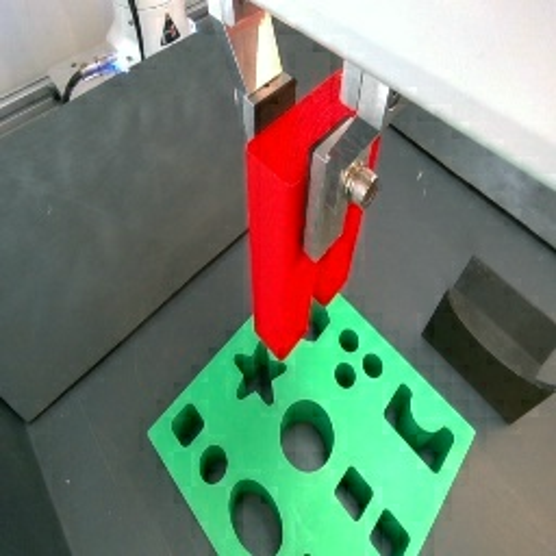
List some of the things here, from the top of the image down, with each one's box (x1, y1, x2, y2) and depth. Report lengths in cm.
1. black curved block: [424, 258, 556, 424], 38.8 cm
2. green shape sorting board: [148, 295, 473, 556], 32.4 cm

